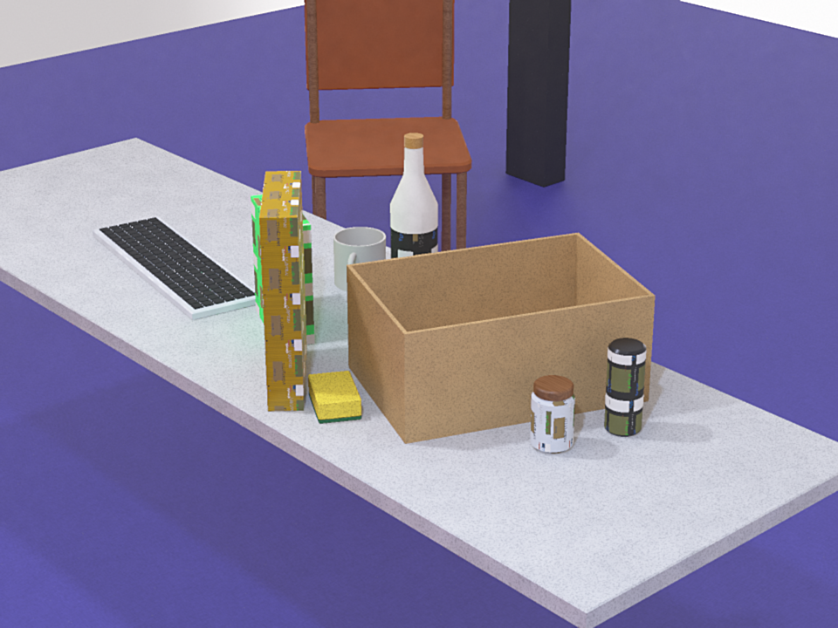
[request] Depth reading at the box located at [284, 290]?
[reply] 2.38 meters
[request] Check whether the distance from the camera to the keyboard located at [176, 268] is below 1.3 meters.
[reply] No
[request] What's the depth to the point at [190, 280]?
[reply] 2.85 meters
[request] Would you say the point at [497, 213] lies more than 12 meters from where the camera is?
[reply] No
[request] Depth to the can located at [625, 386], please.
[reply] 2.35 meters
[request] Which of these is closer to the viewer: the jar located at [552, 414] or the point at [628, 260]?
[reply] The jar located at [552, 414]
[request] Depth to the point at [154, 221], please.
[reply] 3.11 meters
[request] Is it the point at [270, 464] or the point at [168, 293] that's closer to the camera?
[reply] The point at [168, 293]
